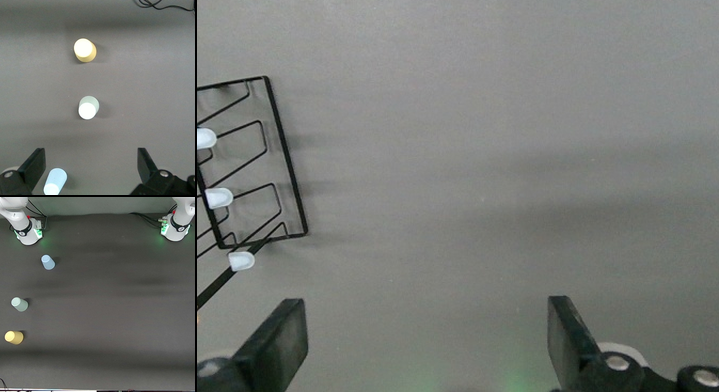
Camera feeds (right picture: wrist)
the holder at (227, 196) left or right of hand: left
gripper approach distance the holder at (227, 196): 33.3 cm
